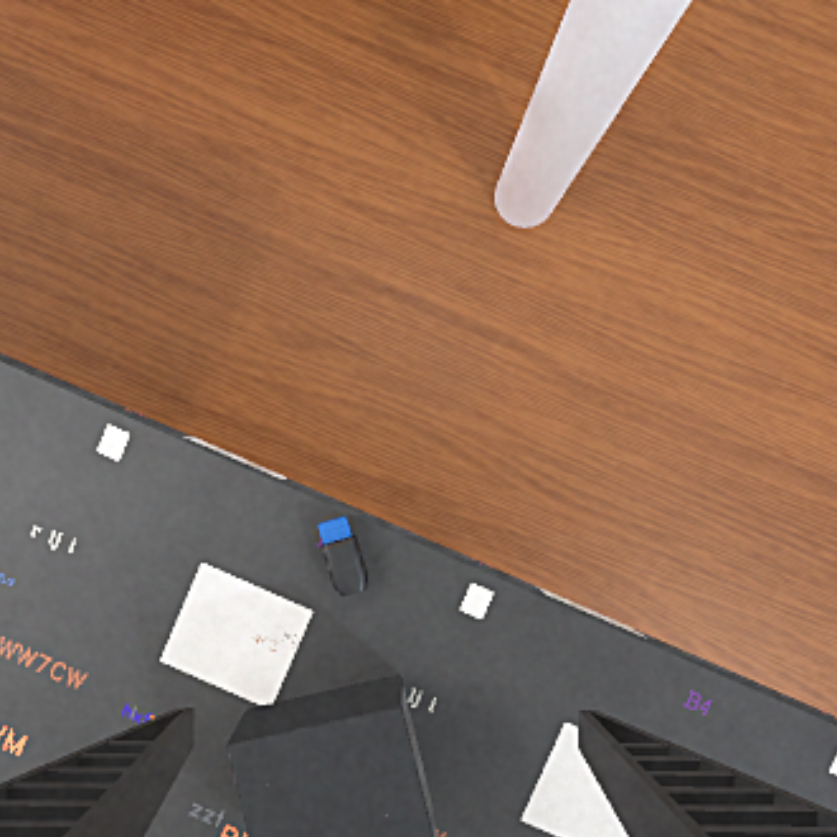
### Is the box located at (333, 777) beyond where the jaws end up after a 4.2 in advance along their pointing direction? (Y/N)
Y.

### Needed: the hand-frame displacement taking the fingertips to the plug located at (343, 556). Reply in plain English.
The fingertips need to go 1 in left, 0 in up and 9 in forward.

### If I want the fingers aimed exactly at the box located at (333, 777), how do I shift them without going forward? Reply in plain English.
Translate 1 in left and 4 in down.

